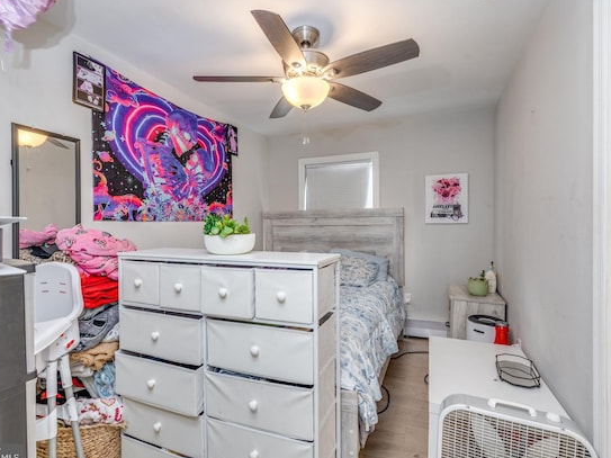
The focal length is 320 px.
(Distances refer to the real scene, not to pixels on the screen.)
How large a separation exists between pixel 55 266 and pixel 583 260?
82.5 inches

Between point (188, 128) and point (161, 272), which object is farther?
point (188, 128)

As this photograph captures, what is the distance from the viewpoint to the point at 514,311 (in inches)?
90.6

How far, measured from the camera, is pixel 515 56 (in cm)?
221

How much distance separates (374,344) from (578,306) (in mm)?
1148

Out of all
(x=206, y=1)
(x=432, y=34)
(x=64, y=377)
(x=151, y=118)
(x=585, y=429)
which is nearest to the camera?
(x=585, y=429)

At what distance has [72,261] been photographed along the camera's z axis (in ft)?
5.26

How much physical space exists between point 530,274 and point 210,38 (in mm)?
2402

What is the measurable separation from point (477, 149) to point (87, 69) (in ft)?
11.1

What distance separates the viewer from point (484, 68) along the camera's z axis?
238 centimetres

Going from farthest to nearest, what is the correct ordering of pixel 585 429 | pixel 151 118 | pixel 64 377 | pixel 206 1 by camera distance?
1. pixel 151 118
2. pixel 206 1
3. pixel 64 377
4. pixel 585 429

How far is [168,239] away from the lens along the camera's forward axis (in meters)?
2.60

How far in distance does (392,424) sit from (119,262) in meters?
1.94

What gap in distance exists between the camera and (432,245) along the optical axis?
11.4 ft

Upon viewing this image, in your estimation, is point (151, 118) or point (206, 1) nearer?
point (206, 1)

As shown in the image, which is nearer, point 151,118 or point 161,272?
point 161,272

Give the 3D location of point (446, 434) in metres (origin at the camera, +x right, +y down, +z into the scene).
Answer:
(0.55, 0.81, 1.25)

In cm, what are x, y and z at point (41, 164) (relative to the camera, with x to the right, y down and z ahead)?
(-144, -35, 172)

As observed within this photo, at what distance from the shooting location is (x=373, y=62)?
167 centimetres

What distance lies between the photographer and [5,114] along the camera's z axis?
1569 millimetres

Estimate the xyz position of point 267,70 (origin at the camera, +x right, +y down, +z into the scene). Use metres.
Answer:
(-0.29, -1.20, 2.39)

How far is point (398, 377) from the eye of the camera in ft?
8.83

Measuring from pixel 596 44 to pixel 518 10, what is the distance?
2.83ft
